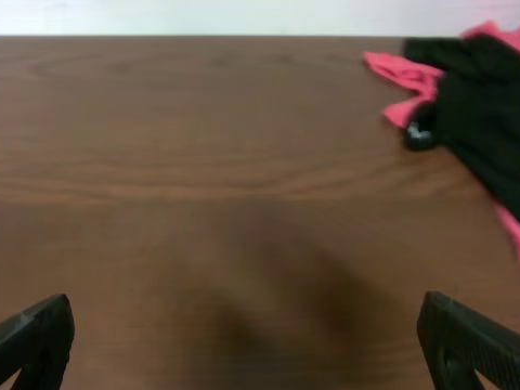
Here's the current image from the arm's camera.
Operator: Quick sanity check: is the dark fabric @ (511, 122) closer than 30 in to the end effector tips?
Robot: yes
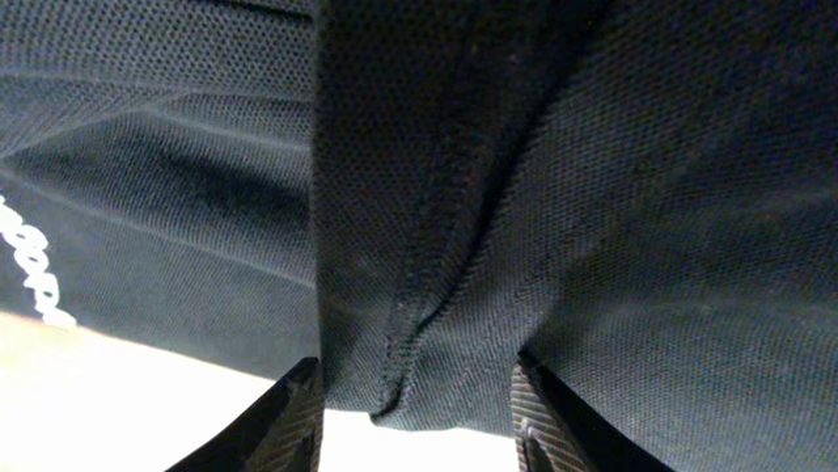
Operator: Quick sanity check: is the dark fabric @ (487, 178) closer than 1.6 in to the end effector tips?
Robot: no
